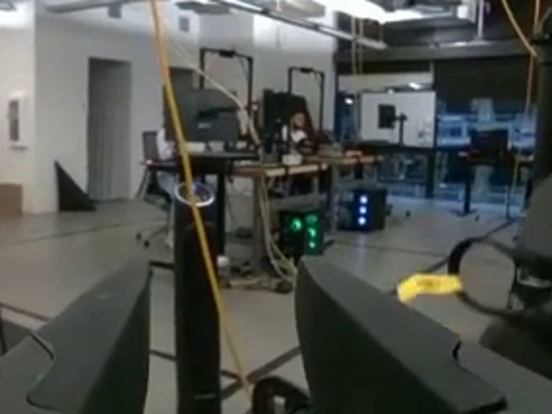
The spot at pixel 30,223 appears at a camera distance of 6516 millimetres.
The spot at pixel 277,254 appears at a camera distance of 5582 millimetres.
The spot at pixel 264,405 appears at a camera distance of 783 millimetres.
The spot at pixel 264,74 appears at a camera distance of 6390 millimetres.
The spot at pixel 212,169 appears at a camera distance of 4727 millimetres.
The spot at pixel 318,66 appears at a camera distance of 6375 millimetres.
